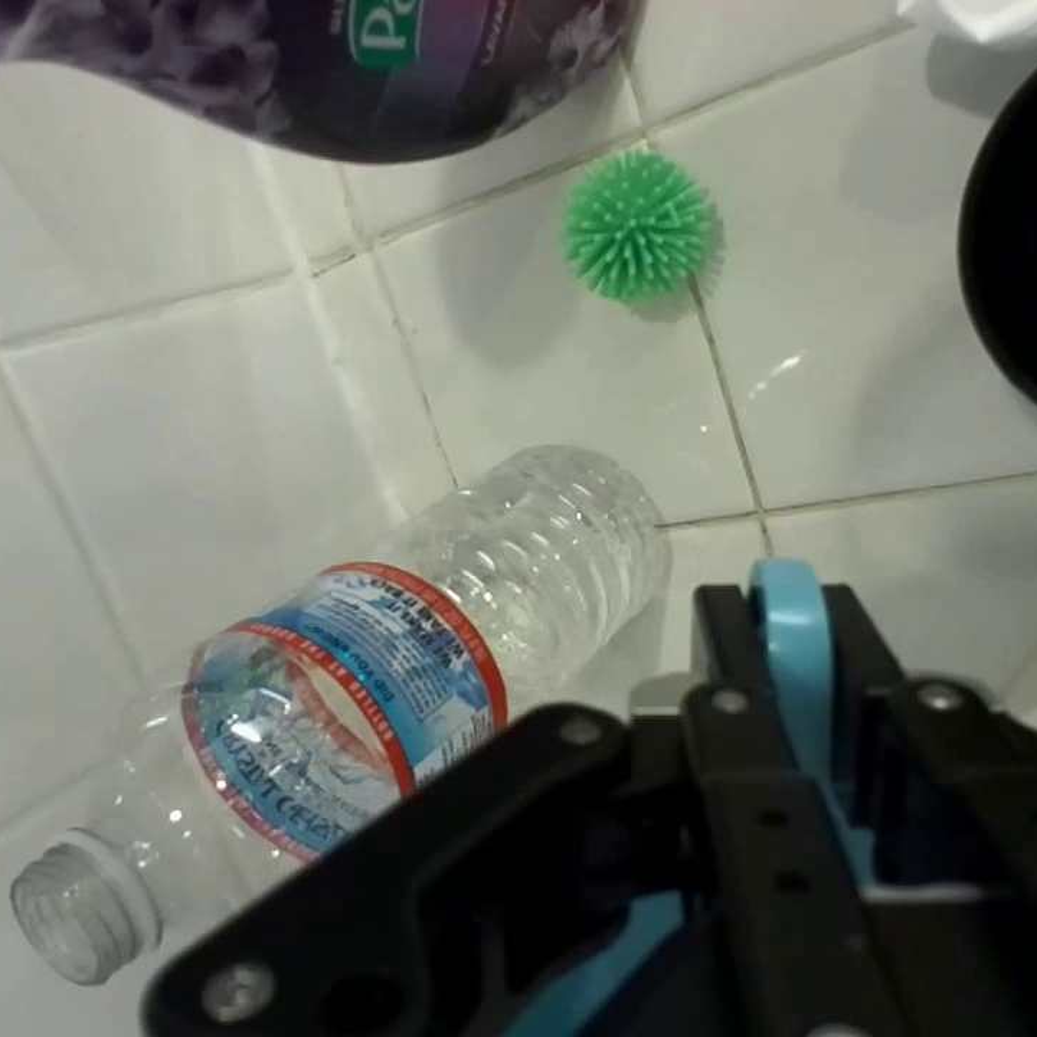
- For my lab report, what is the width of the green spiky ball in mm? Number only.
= 37
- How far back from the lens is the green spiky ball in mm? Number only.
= 266
